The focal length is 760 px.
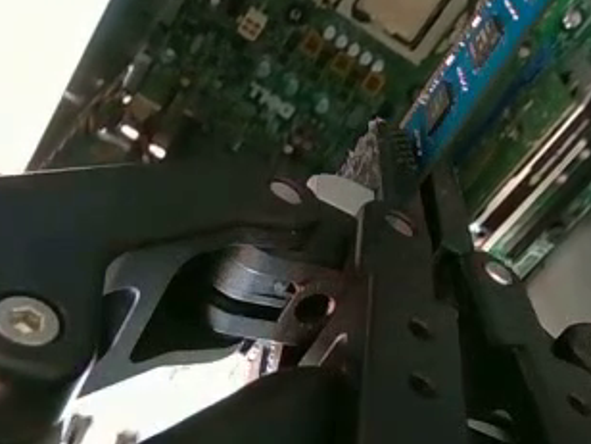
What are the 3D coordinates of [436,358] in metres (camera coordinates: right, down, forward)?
(0.017, 0.017, 0.091)

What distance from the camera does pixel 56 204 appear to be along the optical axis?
0.094 meters

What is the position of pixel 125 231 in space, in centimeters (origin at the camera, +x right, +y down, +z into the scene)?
(-2.1, 0.1, 9.5)

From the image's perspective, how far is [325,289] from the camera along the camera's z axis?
11.5 cm

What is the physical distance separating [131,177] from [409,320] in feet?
0.138

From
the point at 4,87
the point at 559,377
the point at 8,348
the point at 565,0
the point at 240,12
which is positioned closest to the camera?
the point at 8,348

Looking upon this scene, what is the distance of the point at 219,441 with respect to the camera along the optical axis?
76mm

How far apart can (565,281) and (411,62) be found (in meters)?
0.146

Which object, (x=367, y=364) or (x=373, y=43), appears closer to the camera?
(x=367, y=364)

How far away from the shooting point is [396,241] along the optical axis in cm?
11.8

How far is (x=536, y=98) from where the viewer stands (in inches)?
13.69

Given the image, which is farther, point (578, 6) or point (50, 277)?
point (578, 6)

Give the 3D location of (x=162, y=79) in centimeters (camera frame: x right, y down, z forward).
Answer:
(-6.9, -7.4, 40.4)

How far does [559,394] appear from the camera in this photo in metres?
0.094

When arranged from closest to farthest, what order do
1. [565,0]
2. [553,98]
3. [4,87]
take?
[4,87] < [553,98] < [565,0]

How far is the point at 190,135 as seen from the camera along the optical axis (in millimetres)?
381

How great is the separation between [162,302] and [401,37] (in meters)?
0.290

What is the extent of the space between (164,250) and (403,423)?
3.8cm

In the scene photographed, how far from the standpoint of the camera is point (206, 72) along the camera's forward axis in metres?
0.402

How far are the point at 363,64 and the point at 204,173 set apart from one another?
0.283 metres

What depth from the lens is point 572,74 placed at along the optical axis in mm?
338

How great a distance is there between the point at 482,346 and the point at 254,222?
38 mm
